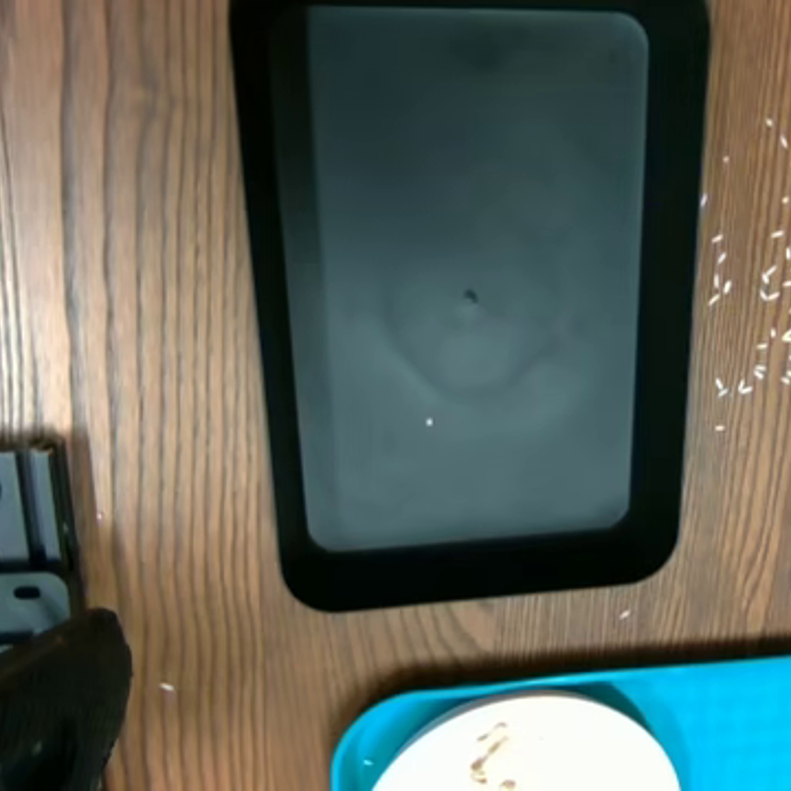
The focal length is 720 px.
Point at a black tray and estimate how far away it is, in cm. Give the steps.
Position in the image: (473, 132)
Opposite edges: (258, 305), (691, 305)
Apparent size = 691 - 258 = 433 px
True size: about 20.6 cm
Distance = focal length * true size / apparent size = 720 * 20.6 / 433 = 34.3 cm
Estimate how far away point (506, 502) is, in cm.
36.5
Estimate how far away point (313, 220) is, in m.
0.31
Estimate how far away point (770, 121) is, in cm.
33.7
